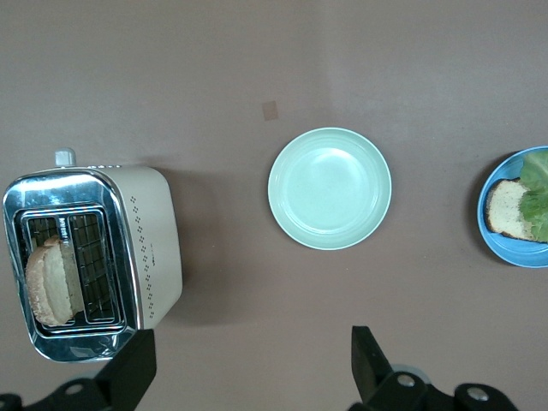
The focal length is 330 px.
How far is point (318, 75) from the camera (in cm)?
53.5
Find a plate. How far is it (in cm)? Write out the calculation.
Position in the image: (330, 183)
Endpoints: (268, 188), (390, 188)
Size in pixels = 390 - 268 = 122 px
Physical size ≈ 19.9 cm
Distance from the camera = focal length · physical size / size in pixels = 330 · 19.9 / 122 = 53.8 cm
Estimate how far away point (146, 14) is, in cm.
53.1
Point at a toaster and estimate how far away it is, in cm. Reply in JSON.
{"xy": [109, 211], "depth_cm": 39.1}
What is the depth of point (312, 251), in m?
0.575
